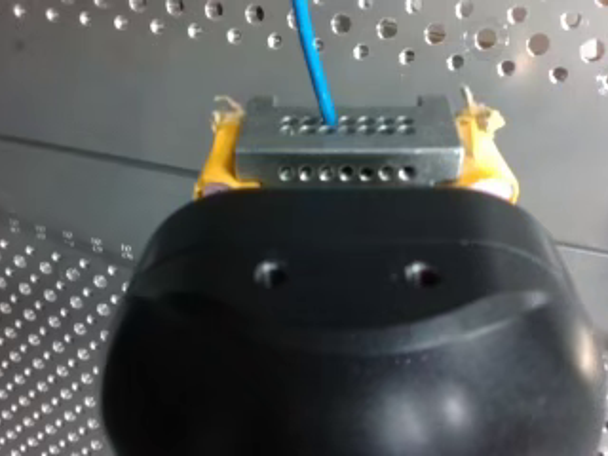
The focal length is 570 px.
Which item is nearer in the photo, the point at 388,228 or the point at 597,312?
the point at 388,228

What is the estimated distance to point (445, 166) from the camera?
11.5cm

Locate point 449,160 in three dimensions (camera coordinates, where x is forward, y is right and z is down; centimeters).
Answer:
(11.4, 2.9, -1.4)

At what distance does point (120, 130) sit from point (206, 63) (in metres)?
0.065

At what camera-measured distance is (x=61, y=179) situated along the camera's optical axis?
0.331m

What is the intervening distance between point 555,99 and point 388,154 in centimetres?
14.4

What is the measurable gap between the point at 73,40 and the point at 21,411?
285mm

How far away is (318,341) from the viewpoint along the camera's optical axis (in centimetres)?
6.8

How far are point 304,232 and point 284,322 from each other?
0.057 feet

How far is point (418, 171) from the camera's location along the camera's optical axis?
0.117 metres

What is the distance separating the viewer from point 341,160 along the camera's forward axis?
0.380 feet

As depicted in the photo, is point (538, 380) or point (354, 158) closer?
point (538, 380)

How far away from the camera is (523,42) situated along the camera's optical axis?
0.729 feet

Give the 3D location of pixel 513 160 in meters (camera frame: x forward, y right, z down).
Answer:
(0.240, 0.089, -0.029)

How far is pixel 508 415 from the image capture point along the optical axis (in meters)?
0.069

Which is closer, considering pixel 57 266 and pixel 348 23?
pixel 348 23

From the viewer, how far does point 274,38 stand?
257 millimetres

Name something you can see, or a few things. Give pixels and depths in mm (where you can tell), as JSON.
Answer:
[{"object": "cable", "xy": [312, 57]}, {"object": "connector", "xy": [348, 160], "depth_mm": 116}]
